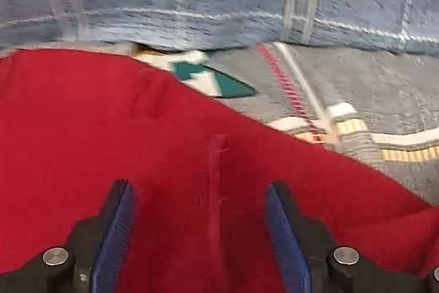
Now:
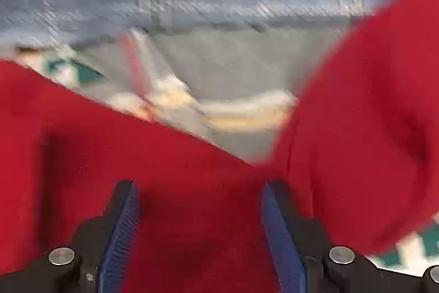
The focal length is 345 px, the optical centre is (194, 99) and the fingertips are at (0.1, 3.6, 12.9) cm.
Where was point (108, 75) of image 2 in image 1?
[257, 88]
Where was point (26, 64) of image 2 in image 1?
[150, 63]
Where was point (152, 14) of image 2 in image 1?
[294, 25]
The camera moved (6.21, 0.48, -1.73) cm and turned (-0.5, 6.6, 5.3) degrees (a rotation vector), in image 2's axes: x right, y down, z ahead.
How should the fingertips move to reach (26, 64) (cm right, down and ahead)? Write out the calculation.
In image 1: (150, 63)
Lens distortion: too large to triangulate
Depth ≈ 20.7 cm
Right of the camera ≈ -11.1 cm
Down from the camera ≈ -2.3 cm
From the fingertips = (right, down, depth) - fingertips = (-11.1, -2.3, 20.7) - (0.1, 3.6, 12.9) = (-11.2, -5.9, 7.8) cm
If I closed now, would that point be between the fingertips? no
